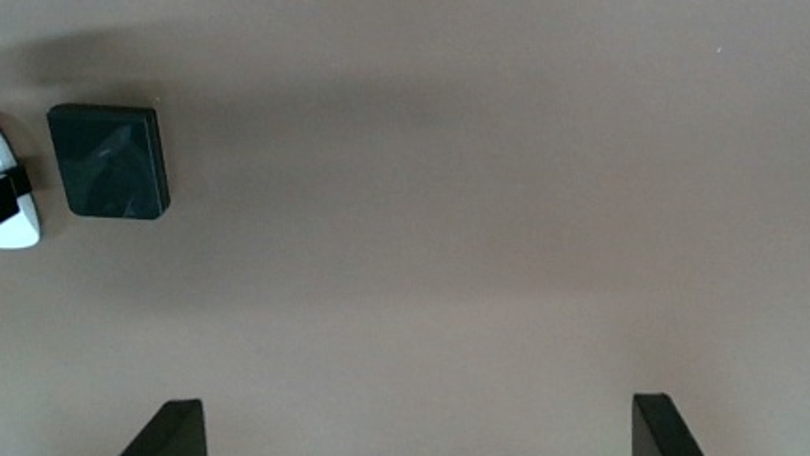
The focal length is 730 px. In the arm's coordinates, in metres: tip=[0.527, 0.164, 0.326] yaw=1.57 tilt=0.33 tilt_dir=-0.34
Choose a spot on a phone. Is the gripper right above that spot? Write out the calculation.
Phone: at (111, 162)
Spot straight below the gripper: (501, 27)
Error right in the picture ≈ -0.271 m
Error up in the picture ≈ -0.094 m
Picture right, in the arm's axes = (cos(yaw), sin(yaw)) = (cos(1.57), sin(1.57)) = (0.001, 1.000)
Picture up, in the arm's axes = (-sin(yaw), cos(yaw)) = (-1.000, 0.001)
Move = error right × picture right + error up × picture up = -0.271 × (0.001, 1.000) + (-0.094) × (-1.000, 0.001) = (0.094, -0.271) m
New position = tip + move = (0.527, 0.164) + (0.094, -0.271) = (0.621, -0.107) m
Distance to move = √(0.094² + (-0.271)²) = 0.287 m
Lined up (within 0.02 m)? 0.287 ≥ 0.02, so no
